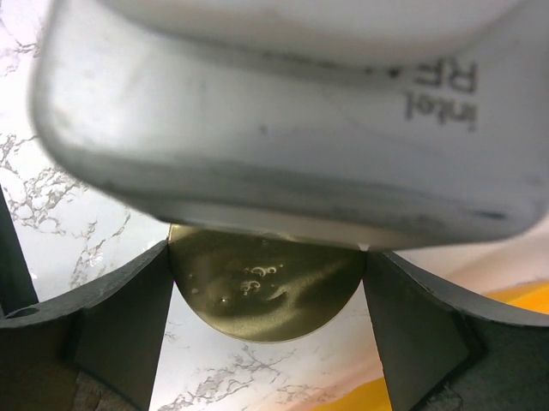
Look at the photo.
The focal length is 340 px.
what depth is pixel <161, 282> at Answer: about 12.7 centimeters
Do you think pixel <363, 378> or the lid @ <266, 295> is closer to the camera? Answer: the lid @ <266, 295>
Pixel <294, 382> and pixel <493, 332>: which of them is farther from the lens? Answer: pixel <294, 382>
